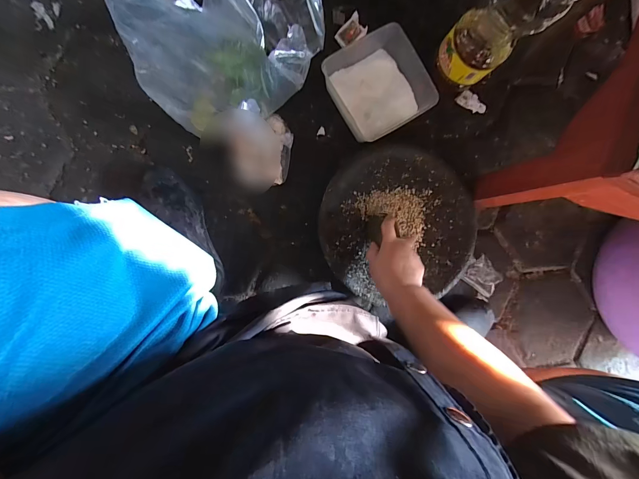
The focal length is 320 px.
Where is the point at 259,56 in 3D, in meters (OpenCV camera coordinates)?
(-0.079, -0.243, 0.422)

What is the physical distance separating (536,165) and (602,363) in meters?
0.55

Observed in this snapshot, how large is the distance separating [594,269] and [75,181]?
1.05 meters

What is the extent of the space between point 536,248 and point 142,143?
0.83 metres

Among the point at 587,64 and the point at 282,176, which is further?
the point at 587,64

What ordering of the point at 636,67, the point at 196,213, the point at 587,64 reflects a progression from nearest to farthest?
the point at 636,67 < the point at 196,213 < the point at 587,64

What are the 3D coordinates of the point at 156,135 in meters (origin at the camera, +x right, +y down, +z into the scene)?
(-0.303, -0.194, 0.592)

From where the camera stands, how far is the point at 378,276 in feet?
1.59

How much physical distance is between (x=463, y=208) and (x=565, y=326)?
38.2 centimetres

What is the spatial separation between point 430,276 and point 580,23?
26.06 inches

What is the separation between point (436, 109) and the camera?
660 millimetres

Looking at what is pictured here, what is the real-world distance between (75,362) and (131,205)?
0.520ft

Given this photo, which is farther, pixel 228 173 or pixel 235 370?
pixel 228 173

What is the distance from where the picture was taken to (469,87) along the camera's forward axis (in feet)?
2.13

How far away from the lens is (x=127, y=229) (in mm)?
301

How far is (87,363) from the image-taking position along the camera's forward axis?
231 millimetres

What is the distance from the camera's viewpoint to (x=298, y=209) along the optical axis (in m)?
0.62

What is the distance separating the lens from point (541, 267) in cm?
69.2

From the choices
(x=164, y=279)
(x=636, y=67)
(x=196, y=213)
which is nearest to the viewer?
(x=164, y=279)

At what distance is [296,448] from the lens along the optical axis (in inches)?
5.59

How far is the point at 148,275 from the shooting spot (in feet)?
0.96

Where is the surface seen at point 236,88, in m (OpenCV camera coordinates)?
(-0.120, -0.221, 0.464)

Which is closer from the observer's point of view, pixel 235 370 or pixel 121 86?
pixel 235 370
